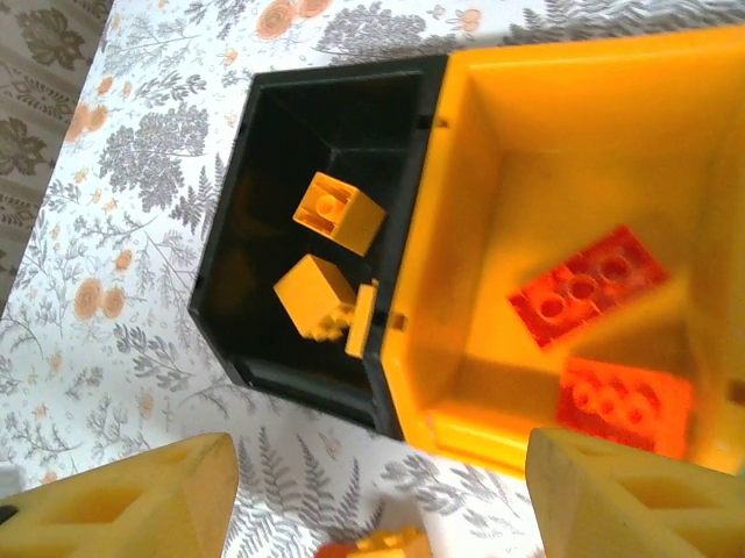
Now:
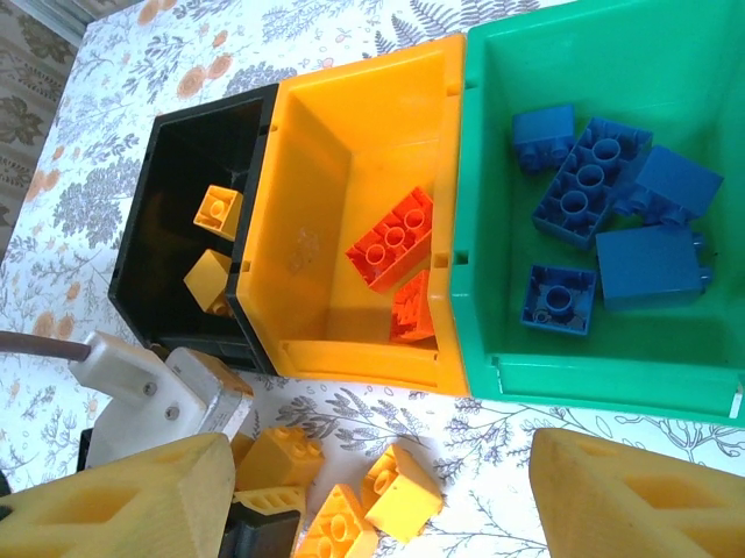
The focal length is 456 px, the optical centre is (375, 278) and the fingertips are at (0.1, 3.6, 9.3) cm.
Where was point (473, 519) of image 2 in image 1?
out of view
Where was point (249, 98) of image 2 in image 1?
[399, 70]
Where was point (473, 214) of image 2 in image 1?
out of view
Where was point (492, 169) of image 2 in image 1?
out of view
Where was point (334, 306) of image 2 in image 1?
[471, 354]
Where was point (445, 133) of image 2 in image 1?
out of view
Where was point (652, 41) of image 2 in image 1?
out of view
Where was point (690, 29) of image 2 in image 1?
out of view
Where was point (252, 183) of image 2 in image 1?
[405, 195]
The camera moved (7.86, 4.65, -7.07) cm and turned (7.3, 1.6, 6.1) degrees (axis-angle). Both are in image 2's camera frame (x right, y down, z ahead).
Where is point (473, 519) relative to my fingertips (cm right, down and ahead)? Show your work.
In image 1: out of view, so can't triangulate
Depth ≈ 23.8 cm
Right of the camera = (x − centre x) × depth ÷ focal length = (473 − 375) × 23.8 ÷ 456 = 5.1 cm
Down from the camera = (y − centre y) × depth ÷ focal length = (519 − 278) × 23.8 ÷ 456 = 12.6 cm
From the fingertips = (right, down, depth) − fingertips = (5.1, 12.6, 23.8) − (0.1, 3.6, 9.3) = (5.0, 9.0, 14.5) cm
Between the fingers? no
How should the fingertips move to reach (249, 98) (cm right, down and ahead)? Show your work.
In image 1: (399, 70)
Lens distortion: small
Corrected for the turn = (399, 70) rotated by (-7.3, -1.6, -6.1) degrees = (367, 136)
Parallax in x = 367 − 249 = 118 px
Pixels from centre = 367 − 375 = -8 px
Depth = (focal length × move right − pixels from centre × move ahead) ÷ parallax = (456 × 7.86 − (-8) × (-7.07)) ÷ 118 = (3584.16 − 56.56) ÷ 118 = 3527.6 ÷ 118 = 29.9 cm
Right of the camera ≈ -8.3 cm
Down from the camera ≈ -11.9 cm
From the fingertips = (right, down, depth) − fingertips = (-8.3, -11.9, 29.9) − (0.1, 3.6, 9.3) = (-8.4, -15.5, 20.6) cm
Between the fingers? no
